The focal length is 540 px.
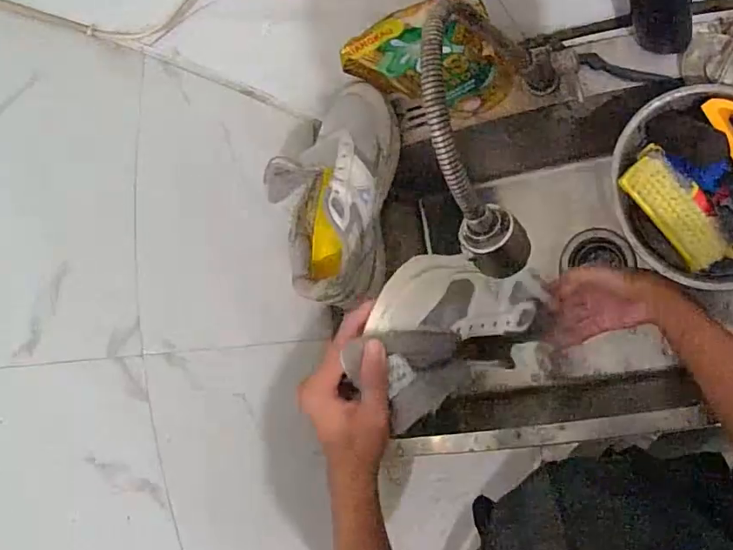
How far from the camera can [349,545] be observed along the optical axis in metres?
0.409

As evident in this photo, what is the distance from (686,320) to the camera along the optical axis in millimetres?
426

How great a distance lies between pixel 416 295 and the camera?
0.450 meters

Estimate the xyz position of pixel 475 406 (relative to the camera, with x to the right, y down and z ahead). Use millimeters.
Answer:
(167, 204, 800)

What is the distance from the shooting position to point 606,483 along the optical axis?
327mm

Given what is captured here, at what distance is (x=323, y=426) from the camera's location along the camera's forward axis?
0.427 metres

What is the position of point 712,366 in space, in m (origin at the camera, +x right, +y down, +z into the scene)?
(0.297, 0.075, 0.387)

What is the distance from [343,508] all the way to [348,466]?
0.127 ft

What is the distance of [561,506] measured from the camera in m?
0.316

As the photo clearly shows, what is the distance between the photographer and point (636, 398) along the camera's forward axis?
28.46 inches

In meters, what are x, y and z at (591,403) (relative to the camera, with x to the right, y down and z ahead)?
(0.337, 0.192, 0.738)

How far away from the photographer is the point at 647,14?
16.78 inches

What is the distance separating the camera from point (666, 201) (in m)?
0.432
